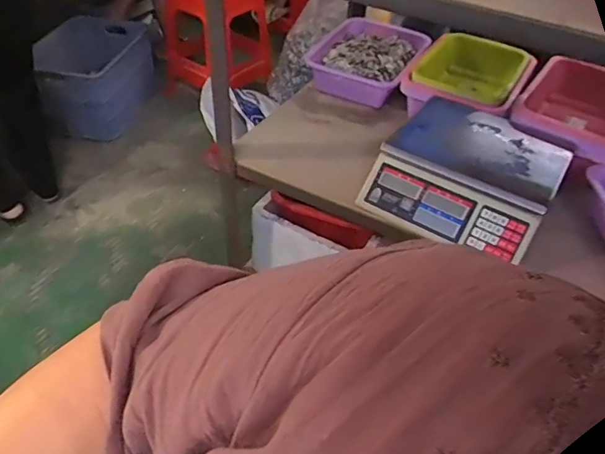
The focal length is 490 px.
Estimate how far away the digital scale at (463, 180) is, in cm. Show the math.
Opposite edges: (381, 144), (540, 223)
Real size ≈ 32.7 cm
Apparent size = sqrt((540 - 381)^2 + (223 - 144)^2) = 178 px
Distance from the camera = focal length * real size / apparent size = 490 * 32.7 / 178 = 90.0 cm
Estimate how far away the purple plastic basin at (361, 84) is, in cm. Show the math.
Opposite edges: (305, 58), (431, 41)
Real size ≈ 31.6 cm
Apparent size = sqrt((431 - 305)^2 + (58 - 41)^2) = 127 px
Distance from the camera = focal length * real size / apparent size = 490 * 31.6 / 127 = 121.9 cm
